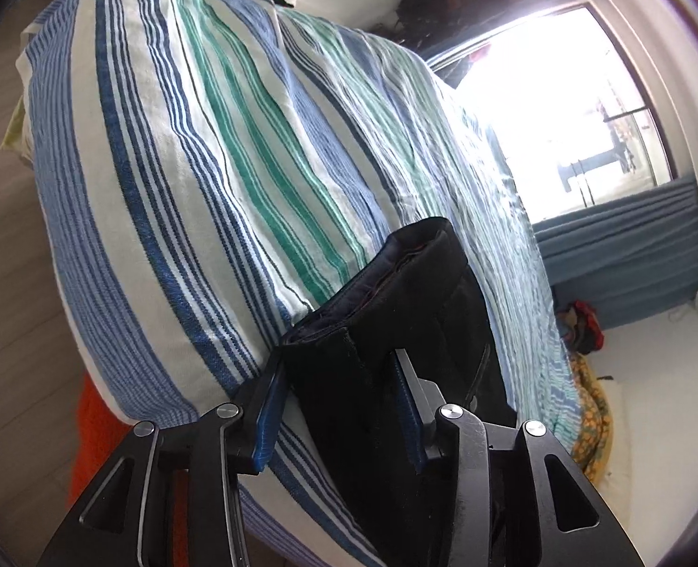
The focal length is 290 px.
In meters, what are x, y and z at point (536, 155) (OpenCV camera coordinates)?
(1.887, -1.266, 2.262)

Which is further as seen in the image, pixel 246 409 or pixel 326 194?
pixel 326 194

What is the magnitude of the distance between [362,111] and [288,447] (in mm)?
311

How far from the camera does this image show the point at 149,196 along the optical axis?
10.0 centimetres

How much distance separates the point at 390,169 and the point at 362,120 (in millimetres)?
62

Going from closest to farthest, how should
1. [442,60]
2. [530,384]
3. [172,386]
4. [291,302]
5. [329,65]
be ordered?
[172,386] < [291,302] < [329,65] < [530,384] < [442,60]

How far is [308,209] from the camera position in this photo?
176 mm

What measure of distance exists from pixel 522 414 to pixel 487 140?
1144mm

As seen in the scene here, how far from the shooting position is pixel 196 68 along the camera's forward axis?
13.4 cm

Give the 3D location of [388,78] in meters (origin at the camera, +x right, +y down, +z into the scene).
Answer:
(0.068, -0.330, 0.383)

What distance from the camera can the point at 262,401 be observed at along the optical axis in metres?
0.086

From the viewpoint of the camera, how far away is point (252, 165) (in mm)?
154

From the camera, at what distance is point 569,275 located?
6.472 ft

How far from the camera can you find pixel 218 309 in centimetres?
11.2

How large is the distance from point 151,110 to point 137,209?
0.059 m

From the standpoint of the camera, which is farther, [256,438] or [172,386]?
[172,386]

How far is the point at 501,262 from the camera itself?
597 mm

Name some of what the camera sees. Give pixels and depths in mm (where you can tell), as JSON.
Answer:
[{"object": "bright window", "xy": [577, 126]}, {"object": "pants", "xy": [403, 299], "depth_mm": 138}]
